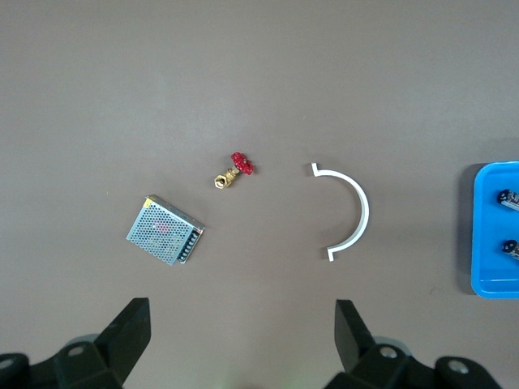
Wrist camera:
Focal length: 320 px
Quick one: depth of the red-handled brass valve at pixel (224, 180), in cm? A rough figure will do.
62cm.
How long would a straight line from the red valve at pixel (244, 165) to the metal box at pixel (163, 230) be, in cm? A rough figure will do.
21cm.
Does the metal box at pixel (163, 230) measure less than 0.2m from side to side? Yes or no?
Yes.
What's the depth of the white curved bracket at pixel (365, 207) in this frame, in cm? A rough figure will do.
60cm.
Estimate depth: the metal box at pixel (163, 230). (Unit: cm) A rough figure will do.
63cm.
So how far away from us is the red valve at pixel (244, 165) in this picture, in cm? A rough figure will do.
59cm.
